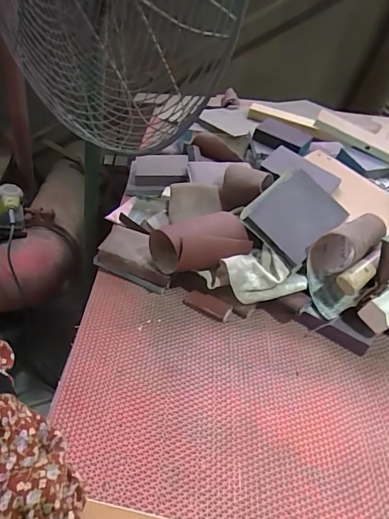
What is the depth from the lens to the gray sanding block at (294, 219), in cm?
60.7
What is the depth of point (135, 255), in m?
0.607
